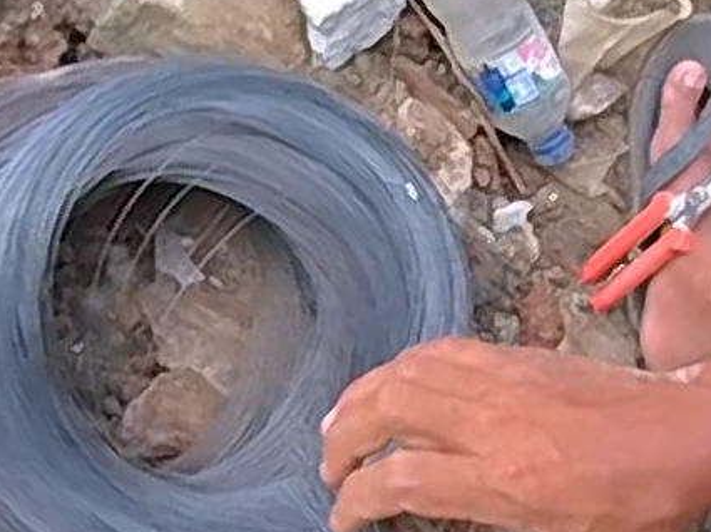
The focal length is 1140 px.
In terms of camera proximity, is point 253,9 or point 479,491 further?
point 253,9

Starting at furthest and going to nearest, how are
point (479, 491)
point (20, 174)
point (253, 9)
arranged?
point (253, 9), point (20, 174), point (479, 491)

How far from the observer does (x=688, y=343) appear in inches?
30.77

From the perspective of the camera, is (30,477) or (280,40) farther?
(280,40)

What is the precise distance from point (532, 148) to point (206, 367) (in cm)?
28.5

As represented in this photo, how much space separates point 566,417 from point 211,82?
370 millimetres

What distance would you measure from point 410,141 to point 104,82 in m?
0.223

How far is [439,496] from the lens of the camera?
0.428 metres

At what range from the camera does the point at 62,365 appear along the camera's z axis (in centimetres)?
80.2

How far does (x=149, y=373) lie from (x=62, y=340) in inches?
2.48

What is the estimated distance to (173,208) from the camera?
33.13 inches

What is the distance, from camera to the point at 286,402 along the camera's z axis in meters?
0.744

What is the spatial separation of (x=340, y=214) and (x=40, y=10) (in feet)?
0.871

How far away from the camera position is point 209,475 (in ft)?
2.373

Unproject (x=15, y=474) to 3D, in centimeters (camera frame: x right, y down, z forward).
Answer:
(-19.9, 12.3, 69.1)

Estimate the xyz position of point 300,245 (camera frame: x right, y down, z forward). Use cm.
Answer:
(-3.4, -1.3, 71.6)

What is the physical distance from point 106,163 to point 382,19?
0.249 meters

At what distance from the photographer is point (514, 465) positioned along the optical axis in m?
0.425

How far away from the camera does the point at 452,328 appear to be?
0.739 meters

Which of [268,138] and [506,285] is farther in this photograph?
[506,285]

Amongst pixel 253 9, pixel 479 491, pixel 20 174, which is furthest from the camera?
pixel 253 9

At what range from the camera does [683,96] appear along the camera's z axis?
0.831 meters

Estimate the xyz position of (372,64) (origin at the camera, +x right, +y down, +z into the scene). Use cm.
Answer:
(1.3, -14.8, 83.2)
